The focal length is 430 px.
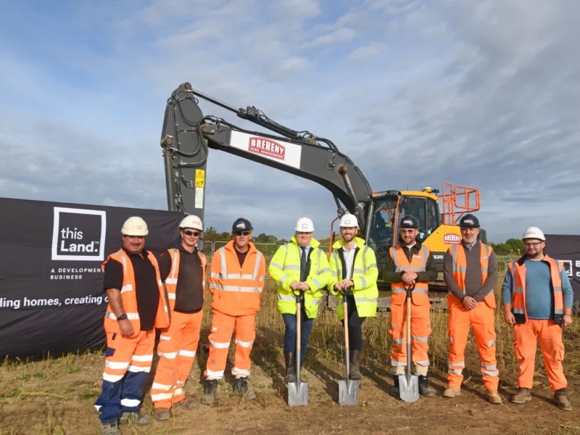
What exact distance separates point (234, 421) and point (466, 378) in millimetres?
3184

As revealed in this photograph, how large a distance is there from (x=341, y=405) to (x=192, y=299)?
2000 mm

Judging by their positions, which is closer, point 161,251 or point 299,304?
point 299,304

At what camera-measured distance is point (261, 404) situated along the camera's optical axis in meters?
4.71

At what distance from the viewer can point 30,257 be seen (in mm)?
5538

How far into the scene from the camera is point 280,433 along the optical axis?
3962mm

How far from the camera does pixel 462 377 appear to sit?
16.0 ft

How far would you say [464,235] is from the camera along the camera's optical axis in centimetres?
500

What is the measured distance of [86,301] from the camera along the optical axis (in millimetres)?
5921

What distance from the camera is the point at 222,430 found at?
4080mm

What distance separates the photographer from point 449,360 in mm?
4924

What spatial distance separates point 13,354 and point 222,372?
2713mm

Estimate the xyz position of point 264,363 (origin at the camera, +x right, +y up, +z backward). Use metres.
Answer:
(-0.36, -2.16, -6.37)

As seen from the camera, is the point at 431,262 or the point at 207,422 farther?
the point at 431,262

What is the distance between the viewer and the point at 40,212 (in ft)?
18.5

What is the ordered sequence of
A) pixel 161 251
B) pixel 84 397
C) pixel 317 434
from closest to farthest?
pixel 317 434 < pixel 84 397 < pixel 161 251

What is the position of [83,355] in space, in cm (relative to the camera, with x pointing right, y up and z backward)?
(-282, -190, -606)

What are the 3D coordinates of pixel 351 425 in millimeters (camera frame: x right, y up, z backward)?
(598, -2022, -4137)

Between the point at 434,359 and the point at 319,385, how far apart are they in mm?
2002

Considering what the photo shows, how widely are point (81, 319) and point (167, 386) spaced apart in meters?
2.21

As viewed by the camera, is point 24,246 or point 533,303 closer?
point 533,303

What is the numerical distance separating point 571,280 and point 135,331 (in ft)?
31.3

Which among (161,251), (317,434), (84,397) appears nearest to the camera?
(317,434)
